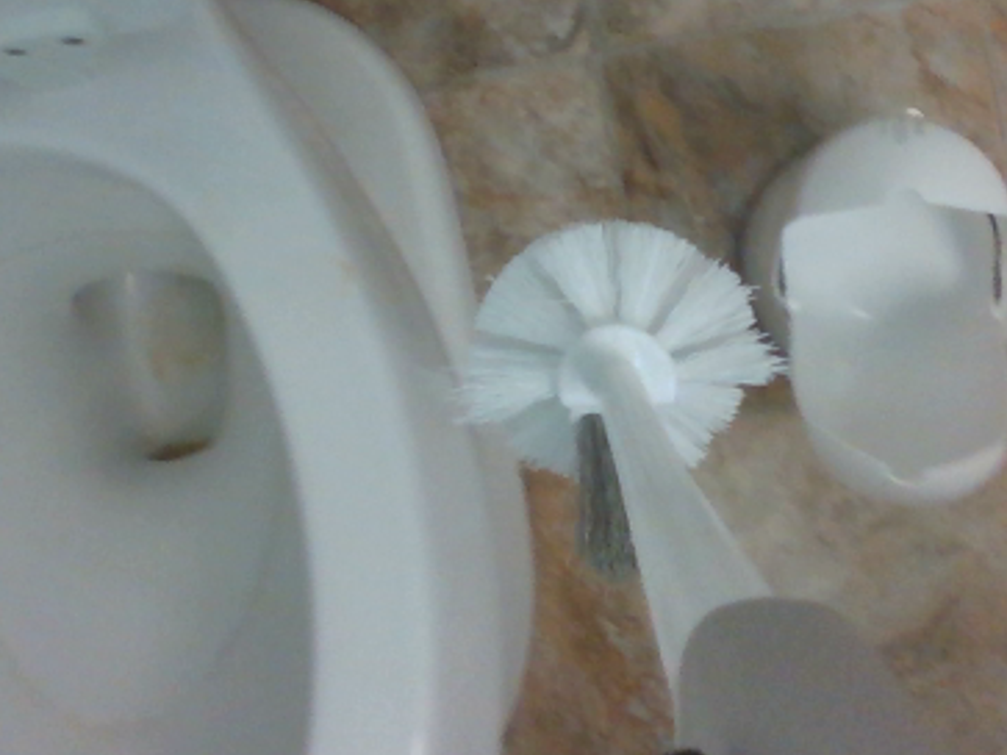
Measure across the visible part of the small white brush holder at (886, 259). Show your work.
Physical size ≈ 15.1 cm
Edge pixels: (835, 137), (979, 483)
Size in the image = √((979 - 835)² + (483 - 137)²) = 375 px
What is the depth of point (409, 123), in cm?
90.2
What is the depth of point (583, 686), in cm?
85.1
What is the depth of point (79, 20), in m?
0.498
